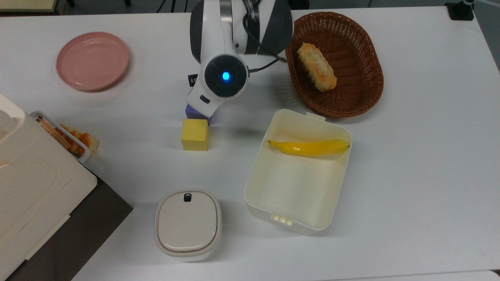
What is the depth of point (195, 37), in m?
0.593
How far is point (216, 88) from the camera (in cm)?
57.3
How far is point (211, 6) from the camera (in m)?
0.580
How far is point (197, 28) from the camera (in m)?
0.588
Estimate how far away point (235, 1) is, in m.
0.592
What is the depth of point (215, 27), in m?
0.574
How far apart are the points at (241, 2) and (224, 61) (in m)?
0.117
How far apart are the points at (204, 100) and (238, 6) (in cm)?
20.4
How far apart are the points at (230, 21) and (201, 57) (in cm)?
7.6
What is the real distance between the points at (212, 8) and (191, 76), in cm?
24.5
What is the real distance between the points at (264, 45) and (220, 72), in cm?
10.2
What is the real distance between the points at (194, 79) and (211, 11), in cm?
24.7
